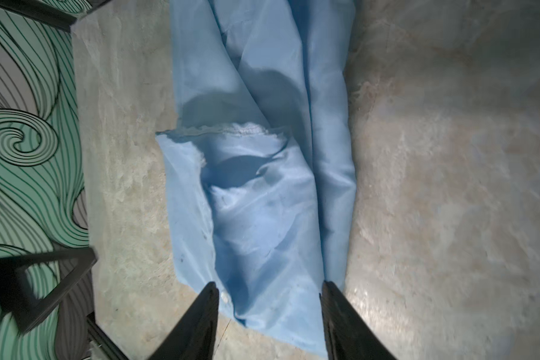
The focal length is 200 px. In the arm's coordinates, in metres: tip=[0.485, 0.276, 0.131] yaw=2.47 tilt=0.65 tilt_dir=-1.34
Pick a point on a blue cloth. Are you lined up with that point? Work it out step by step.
Blue cloth: at (259, 168)
Where the gripper would land if it went straight down: (320, 233)
Gap right in the picture ≈ -0.044 m
Gap up in the picture ≈ 0.052 m
Picture right, in the arm's axes = (cos(yaw), sin(yaw)) = (cos(2.47), sin(2.47)) = (-0.783, 0.622)
Picture up, in the arm's axes = (-sin(yaw), cos(yaw)) = (-0.622, -0.783)
Move = gap right × picture right + gap up × picture up = -0.044 × (-0.783, 0.622) + 0.052 × (-0.622, -0.783) = (0.002, -0.068) m
New position = tip + move = (0.485, 0.276) + (0.002, -0.068) = (0.487, 0.208) m
Length of the move = √(0.002² + (-0.068)²) = 0.068 m
Lined up (within 0.02 m)? 0.068 ≥ 0.02, so no
